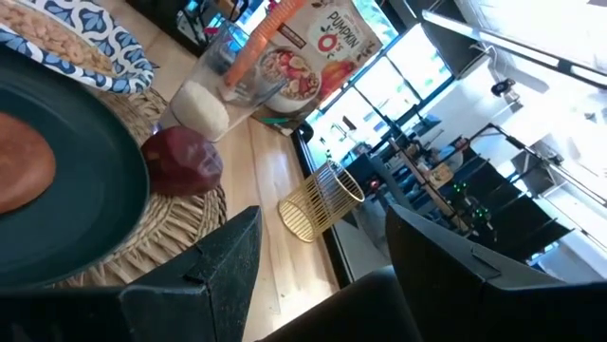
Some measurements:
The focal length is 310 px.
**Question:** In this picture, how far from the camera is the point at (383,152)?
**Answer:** 3.740 meters

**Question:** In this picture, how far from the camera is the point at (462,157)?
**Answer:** 3.198 meters

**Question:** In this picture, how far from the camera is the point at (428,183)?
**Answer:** 3.101 meters

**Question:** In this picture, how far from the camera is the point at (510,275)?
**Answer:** 0.061 meters

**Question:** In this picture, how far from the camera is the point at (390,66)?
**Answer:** 4.136 meters

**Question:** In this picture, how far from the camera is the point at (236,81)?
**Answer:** 0.293 meters

